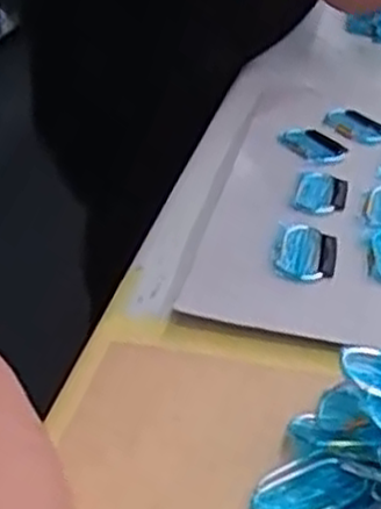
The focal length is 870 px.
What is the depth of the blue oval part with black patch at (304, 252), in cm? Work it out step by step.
Edge pixels: (274, 252), (337, 252)
Actual span ≈ 4.1 cm
Apparent span = 337 - 274 = 63 px
Distance from the camera = focal length * actual span / apparent span = 870 * 4.1 / 63 = 56.6 cm
